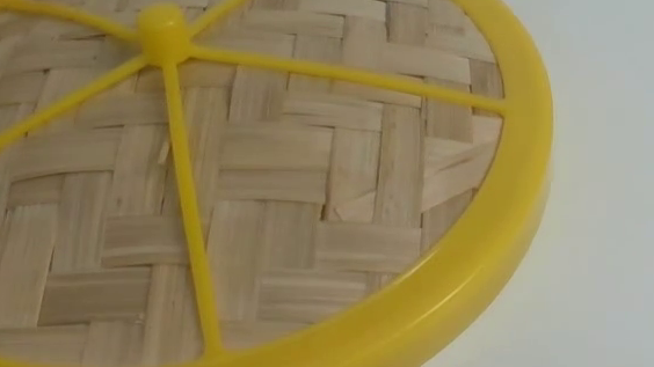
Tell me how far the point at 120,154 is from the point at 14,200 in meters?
0.03

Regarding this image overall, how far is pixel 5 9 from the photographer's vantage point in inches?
14.23

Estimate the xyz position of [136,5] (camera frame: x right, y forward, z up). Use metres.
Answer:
(-0.062, 0.342, 0.058)

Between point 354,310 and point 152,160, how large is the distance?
0.07 meters

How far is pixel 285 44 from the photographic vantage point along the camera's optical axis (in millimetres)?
317

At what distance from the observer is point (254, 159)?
0.28 meters

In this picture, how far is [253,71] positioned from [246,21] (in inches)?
1.03

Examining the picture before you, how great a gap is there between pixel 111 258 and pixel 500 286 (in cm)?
10.0

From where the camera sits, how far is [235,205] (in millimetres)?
275

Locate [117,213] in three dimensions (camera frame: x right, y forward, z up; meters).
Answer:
(-0.055, 0.278, -0.008)

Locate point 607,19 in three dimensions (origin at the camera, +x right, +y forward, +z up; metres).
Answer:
(0.096, 0.355, 0.056)

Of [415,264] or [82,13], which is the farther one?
[82,13]

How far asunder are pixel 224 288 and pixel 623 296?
0.338ft

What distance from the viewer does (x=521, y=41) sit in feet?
1.06

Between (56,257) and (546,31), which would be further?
(546,31)

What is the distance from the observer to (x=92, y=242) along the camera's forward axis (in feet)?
0.90

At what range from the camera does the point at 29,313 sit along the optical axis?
263 millimetres

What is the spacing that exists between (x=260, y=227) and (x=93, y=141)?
0.06m

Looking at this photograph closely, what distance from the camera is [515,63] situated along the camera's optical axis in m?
0.32

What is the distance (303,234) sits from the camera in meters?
0.27
